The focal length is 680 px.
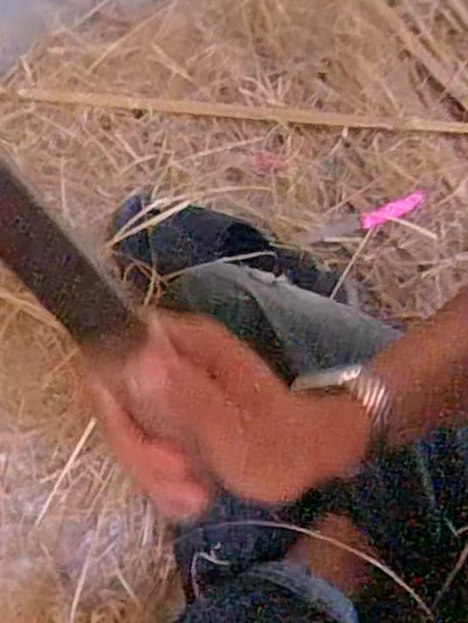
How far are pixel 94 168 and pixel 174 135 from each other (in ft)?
0.36

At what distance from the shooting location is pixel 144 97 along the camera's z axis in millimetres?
892

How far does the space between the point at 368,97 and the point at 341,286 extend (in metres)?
0.28

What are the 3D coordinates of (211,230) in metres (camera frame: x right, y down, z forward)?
(-0.025, -0.092, 0.777)

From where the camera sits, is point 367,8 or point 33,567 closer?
point 33,567

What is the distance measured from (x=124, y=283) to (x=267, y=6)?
469mm

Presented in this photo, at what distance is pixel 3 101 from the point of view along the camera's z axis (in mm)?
846

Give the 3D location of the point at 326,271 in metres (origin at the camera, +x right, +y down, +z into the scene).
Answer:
(0.109, -0.047, 0.793)

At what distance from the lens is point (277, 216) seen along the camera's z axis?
2.689 feet

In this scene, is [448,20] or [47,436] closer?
[47,436]

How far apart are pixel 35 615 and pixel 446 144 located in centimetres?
71.8

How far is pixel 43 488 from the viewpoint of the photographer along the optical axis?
0.69 metres

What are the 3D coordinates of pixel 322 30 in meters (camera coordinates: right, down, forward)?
(0.120, -0.385, 0.933)

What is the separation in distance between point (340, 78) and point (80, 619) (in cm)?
72.0

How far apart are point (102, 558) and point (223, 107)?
566 mm

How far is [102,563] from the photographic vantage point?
0.66 m

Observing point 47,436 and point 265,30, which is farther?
point 265,30

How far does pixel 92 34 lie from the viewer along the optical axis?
0.93 metres

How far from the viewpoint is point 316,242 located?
802mm

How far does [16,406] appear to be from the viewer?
727 mm

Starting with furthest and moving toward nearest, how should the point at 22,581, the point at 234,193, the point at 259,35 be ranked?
the point at 259,35 → the point at 234,193 → the point at 22,581

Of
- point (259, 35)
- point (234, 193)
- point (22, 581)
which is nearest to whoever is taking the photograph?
point (22, 581)

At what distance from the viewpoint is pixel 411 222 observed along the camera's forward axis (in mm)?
818
